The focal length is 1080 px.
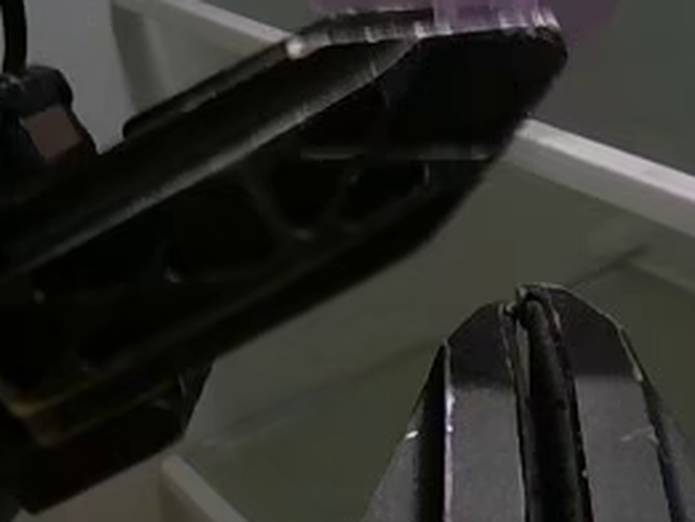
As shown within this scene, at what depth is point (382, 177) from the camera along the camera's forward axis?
0.120 metres

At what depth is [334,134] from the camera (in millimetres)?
118

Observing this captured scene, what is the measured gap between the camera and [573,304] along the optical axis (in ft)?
0.318

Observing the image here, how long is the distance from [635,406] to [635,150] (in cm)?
13.3

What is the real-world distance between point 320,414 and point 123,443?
0.320 meters

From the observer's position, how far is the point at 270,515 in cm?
41.3

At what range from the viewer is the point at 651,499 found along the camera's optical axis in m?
0.077

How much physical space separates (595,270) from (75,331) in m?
0.456

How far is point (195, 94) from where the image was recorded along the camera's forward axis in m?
0.130

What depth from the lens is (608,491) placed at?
0.253 ft

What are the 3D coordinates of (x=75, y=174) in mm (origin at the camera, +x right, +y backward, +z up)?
(-31, -127, 10)

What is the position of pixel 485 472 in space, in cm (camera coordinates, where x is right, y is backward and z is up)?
(1.0, -8.1, -1.5)

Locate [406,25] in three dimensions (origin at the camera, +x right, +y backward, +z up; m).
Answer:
(0.006, -0.117, 0.026)

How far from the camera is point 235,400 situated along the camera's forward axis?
44.7 centimetres

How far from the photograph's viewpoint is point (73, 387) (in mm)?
130

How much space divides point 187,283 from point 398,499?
50 mm
